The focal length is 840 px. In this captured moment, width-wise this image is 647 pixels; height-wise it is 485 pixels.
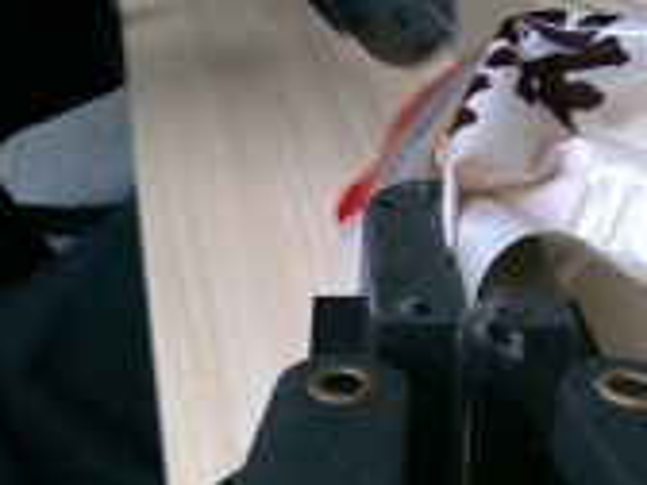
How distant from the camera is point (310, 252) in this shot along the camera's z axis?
0.770ft

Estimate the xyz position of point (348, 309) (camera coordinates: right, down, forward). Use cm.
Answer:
(0.3, 0.7, 9.2)

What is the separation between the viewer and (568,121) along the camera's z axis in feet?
0.343

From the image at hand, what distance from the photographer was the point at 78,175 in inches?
59.62

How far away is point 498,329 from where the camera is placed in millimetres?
76

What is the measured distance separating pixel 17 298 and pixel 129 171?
1.132m

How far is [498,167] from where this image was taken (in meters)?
0.100

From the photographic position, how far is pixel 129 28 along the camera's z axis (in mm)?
366

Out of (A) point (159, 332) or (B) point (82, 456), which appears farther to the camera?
(B) point (82, 456)

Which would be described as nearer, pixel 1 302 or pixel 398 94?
pixel 398 94

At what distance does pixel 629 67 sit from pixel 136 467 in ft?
0.772

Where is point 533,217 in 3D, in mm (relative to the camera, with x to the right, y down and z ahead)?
(24, -3, 96)

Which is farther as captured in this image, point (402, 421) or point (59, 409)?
point (59, 409)

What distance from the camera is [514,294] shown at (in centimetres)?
8.1

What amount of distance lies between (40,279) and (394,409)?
11.90 inches

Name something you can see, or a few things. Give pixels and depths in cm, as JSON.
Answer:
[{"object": "pouch", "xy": [575, 109], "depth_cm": 10.5}]

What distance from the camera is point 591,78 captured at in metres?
0.105

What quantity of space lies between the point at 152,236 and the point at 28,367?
0.078 meters
